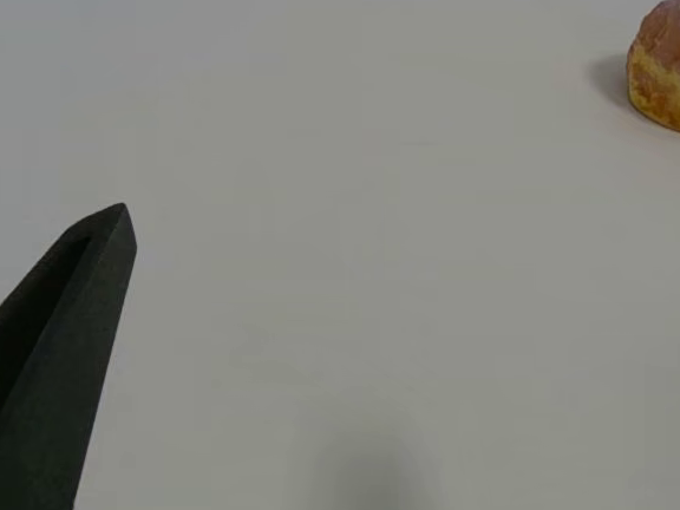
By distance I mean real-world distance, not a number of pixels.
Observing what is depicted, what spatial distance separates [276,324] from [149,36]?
8.54 inches

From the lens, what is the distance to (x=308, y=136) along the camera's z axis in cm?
33.5

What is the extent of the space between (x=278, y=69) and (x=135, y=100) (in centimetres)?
7.2

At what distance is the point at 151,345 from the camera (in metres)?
0.241

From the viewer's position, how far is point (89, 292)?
4.06 inches

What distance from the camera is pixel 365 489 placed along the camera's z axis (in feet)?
0.674

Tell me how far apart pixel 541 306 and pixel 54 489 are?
0.663 feet

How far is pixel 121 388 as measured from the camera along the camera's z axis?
22.7 centimetres

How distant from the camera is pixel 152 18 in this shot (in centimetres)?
41.5

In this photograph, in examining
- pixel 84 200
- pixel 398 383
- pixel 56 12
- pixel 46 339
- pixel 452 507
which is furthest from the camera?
pixel 56 12

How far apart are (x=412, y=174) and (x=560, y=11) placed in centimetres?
20.7

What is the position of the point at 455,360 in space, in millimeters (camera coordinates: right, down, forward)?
(37, 34, 242)

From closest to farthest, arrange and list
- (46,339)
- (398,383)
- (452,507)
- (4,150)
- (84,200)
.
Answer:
(46,339), (452,507), (398,383), (84,200), (4,150)

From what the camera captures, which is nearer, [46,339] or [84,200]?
[46,339]

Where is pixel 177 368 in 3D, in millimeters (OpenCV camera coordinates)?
(-49, 35, 235)

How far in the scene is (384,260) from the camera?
0.276 metres

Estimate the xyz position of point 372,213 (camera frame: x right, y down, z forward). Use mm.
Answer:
(13, -16, 296)

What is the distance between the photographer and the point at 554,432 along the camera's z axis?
0.729 feet

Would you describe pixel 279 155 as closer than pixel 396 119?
Yes

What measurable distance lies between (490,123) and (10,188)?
8.16 inches

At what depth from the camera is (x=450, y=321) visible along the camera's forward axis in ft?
0.835

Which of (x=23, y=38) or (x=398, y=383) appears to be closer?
(x=398, y=383)

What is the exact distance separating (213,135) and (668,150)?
0.206 metres
